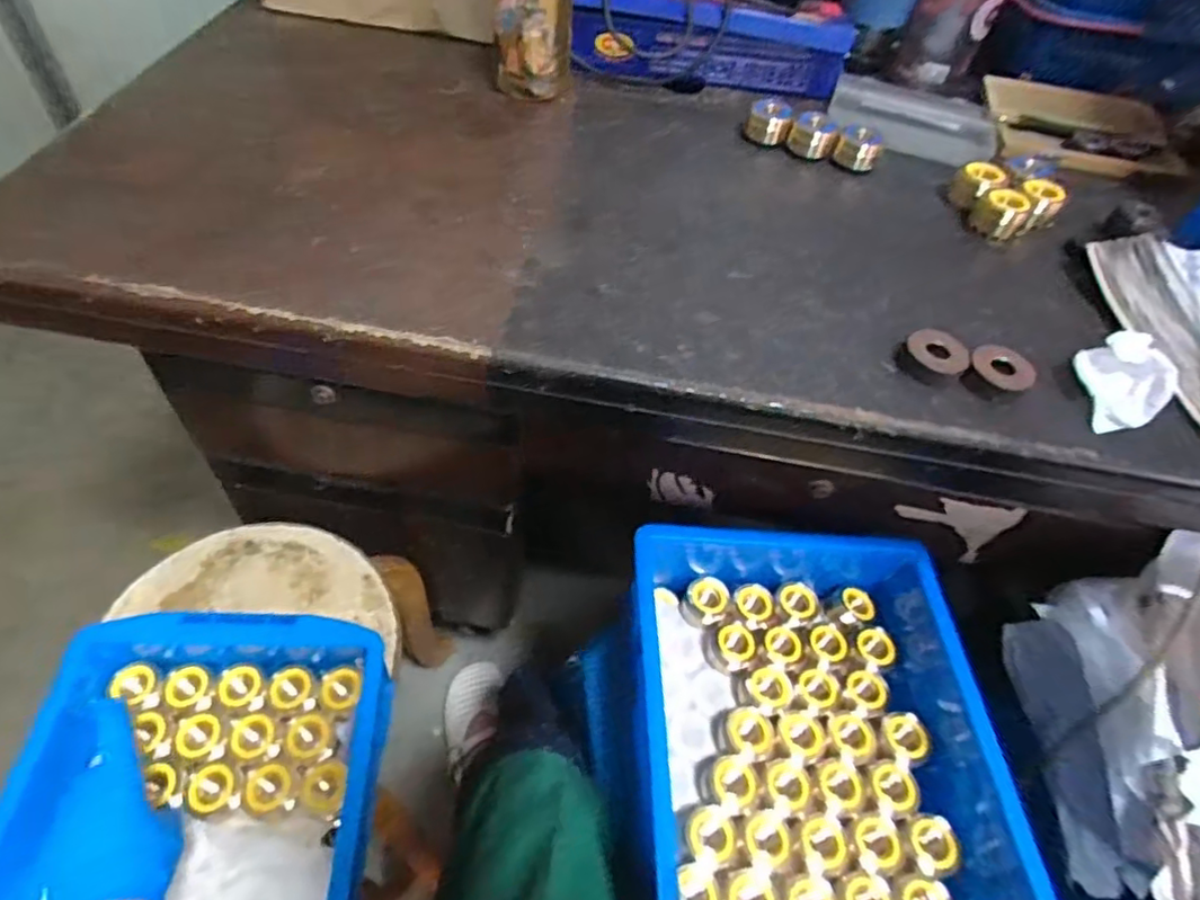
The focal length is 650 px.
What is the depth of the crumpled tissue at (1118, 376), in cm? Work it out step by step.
Endpoints: (1084, 392), (1174, 365)
True size ≈ 6.2 cm
Size in the image = √((1174 - 1084)² + (392 - 365)²) = 94 px
Depth = focal length × true size / size in the image = 650 × 6.2 / 94 = 42.9 cm
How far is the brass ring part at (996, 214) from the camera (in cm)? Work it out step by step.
Endpoints: (969, 214), (1032, 214)
True size ≈ 5.3 cm
Size in the image = 1032 - 969 = 63 px
Depth = focal length × true size / size in the image = 650 × 5.3 / 63 = 54.7 cm
